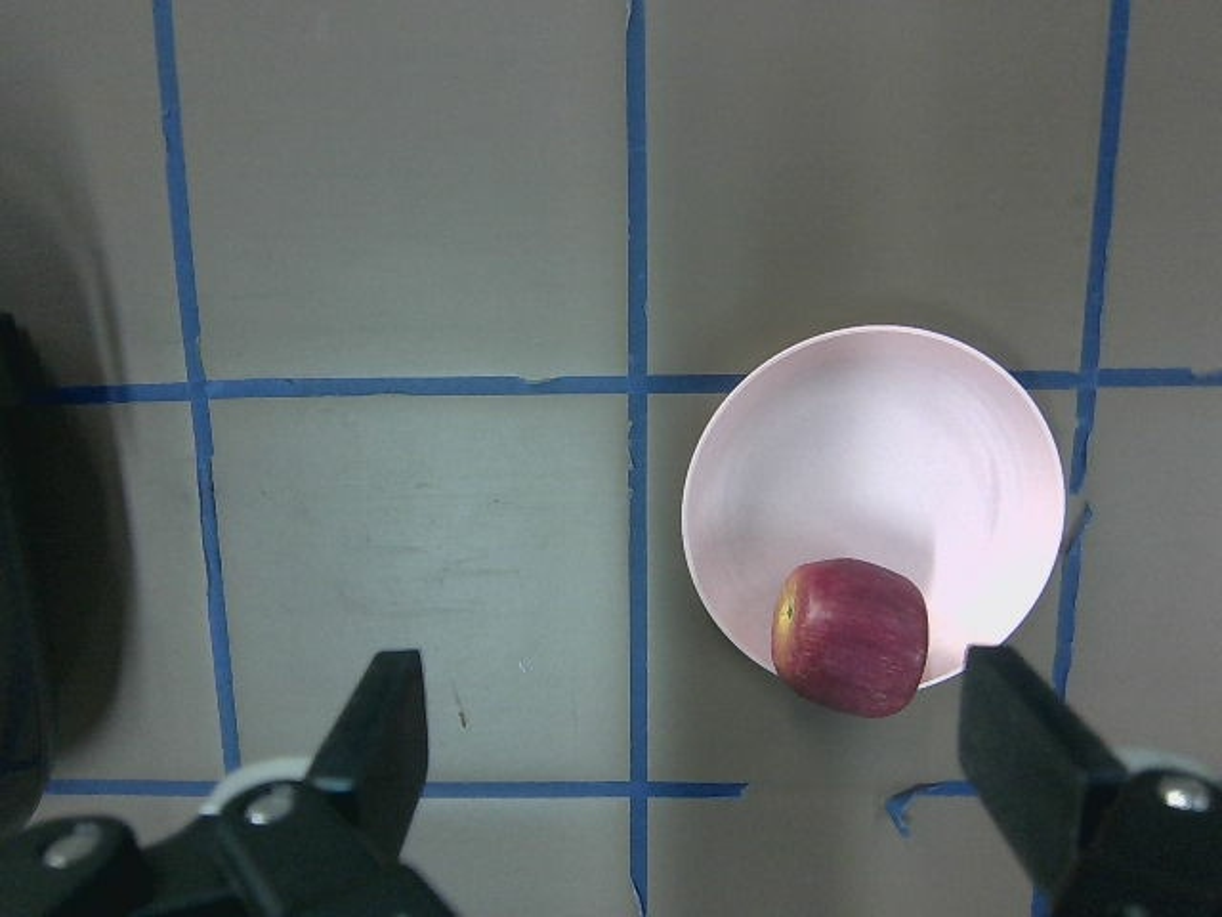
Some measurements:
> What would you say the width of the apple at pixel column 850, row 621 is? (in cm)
About 7.7 centimeters across.
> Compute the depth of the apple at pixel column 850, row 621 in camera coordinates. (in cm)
About 42.2 centimeters.
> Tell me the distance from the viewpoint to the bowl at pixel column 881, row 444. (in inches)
18.8 inches, roughly.
